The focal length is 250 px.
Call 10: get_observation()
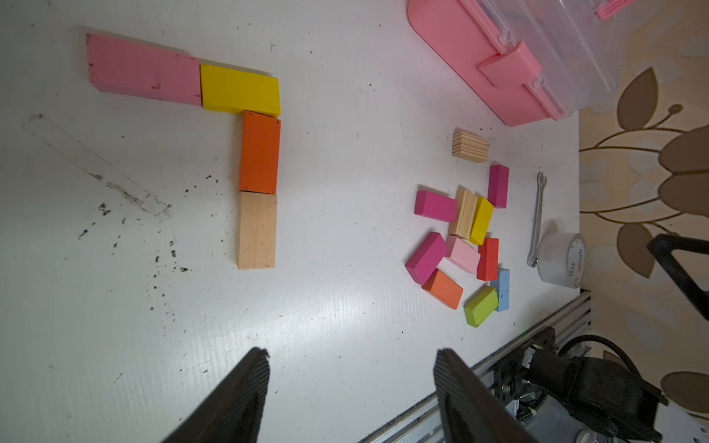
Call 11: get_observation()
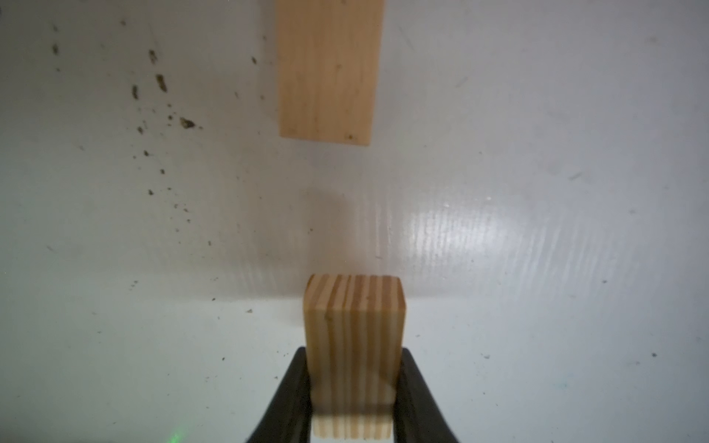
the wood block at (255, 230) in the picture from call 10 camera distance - 203 millimetres
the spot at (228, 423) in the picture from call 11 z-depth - 151 millimetres
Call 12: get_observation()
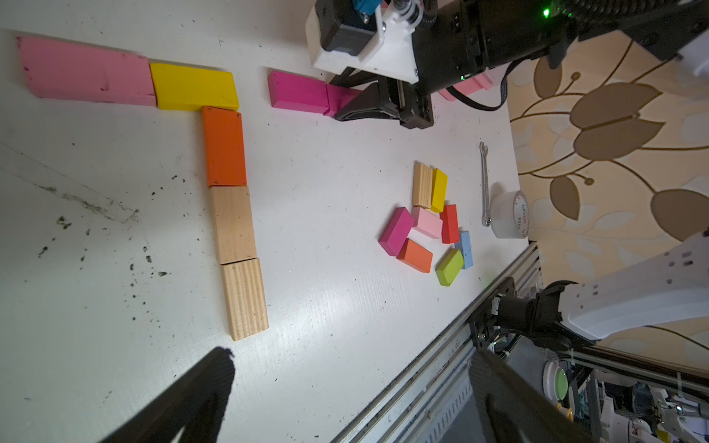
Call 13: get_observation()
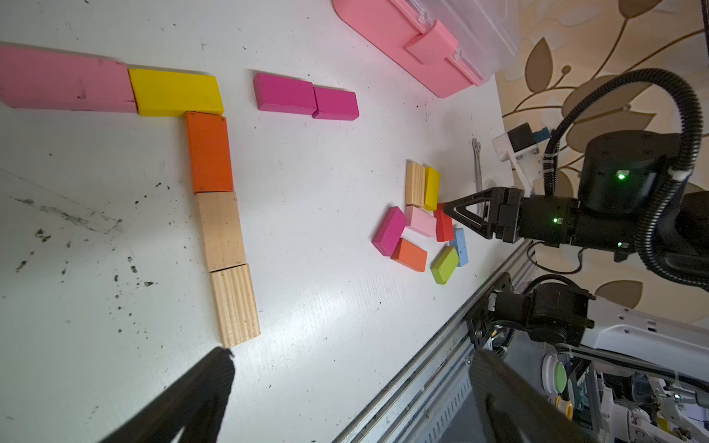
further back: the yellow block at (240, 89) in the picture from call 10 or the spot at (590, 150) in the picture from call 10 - the spot at (590, 150) in the picture from call 10
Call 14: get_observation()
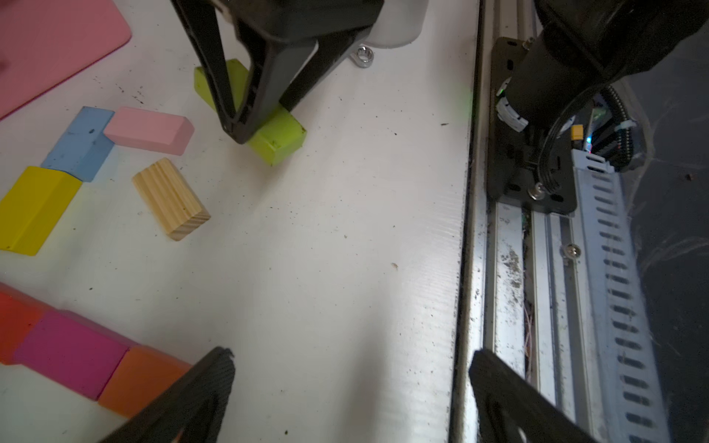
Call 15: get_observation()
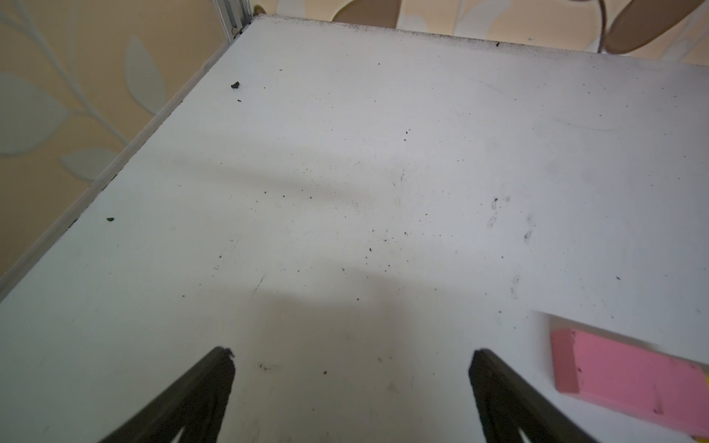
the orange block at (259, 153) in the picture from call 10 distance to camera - 203 millimetres
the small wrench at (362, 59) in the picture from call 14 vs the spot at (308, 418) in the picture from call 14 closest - the spot at (308, 418) in the picture from call 14
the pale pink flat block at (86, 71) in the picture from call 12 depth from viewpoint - 159 millimetres
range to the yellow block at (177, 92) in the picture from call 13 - 191 millimetres
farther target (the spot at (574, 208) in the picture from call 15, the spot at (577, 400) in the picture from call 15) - the spot at (574, 208) in the picture from call 15
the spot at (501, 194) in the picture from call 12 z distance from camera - 532 millimetres
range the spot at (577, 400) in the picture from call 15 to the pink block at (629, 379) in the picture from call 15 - 24 millimetres
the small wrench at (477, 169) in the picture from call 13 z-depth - 509 millimetres
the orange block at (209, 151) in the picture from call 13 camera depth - 202 millimetres
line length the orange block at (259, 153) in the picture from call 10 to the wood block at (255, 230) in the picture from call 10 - 60 millimetres
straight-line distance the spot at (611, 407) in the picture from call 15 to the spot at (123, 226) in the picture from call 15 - 303 millimetres
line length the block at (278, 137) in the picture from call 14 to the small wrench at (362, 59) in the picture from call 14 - 153 millimetres
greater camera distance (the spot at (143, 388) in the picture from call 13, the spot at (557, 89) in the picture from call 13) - the spot at (557, 89) in the picture from call 13
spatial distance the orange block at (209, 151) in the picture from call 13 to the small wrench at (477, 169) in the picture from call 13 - 486 millimetres
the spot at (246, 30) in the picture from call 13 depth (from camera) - 243 millimetres
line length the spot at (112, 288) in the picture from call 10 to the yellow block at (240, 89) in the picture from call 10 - 163 millimetres
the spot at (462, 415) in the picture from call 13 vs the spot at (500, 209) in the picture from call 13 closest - the spot at (500, 209) in the picture from call 13
